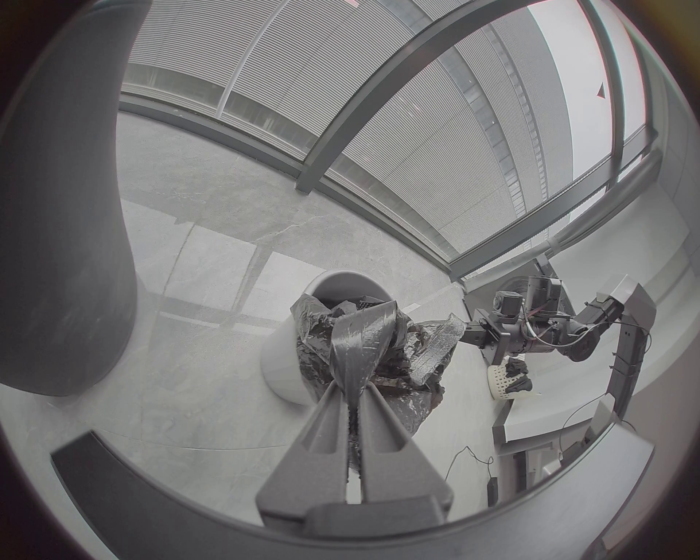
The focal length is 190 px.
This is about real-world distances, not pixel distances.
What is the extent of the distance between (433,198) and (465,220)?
1.141 feet

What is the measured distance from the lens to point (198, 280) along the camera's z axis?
0.343 metres

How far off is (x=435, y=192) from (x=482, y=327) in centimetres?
92.3

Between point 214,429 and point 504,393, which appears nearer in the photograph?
point 214,429

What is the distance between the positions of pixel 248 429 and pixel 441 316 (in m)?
1.083

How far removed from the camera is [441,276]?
142.7 cm

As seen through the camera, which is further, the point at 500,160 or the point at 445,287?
the point at 445,287

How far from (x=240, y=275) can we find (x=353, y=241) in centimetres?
51.2

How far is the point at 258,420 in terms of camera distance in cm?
29.0

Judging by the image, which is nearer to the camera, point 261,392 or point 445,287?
point 261,392

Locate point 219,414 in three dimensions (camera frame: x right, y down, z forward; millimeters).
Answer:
(-239, 240, 251)

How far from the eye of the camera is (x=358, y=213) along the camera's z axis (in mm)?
962

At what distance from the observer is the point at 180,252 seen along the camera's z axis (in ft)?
1.101

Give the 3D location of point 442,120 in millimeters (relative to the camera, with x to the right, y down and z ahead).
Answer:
(382, -679, 606)

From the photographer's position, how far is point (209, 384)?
0.267 meters

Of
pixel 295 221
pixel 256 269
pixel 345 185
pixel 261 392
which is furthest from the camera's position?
pixel 345 185

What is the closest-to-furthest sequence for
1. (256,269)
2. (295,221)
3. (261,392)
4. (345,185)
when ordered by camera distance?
(261,392)
(256,269)
(295,221)
(345,185)

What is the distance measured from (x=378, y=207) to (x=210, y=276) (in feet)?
2.929

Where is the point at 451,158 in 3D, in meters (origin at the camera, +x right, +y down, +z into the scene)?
(0.483, -0.599, 0.760)

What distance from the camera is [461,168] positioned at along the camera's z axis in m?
0.810

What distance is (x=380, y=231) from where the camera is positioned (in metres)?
1.046

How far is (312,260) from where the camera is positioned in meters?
0.607

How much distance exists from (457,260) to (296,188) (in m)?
1.389
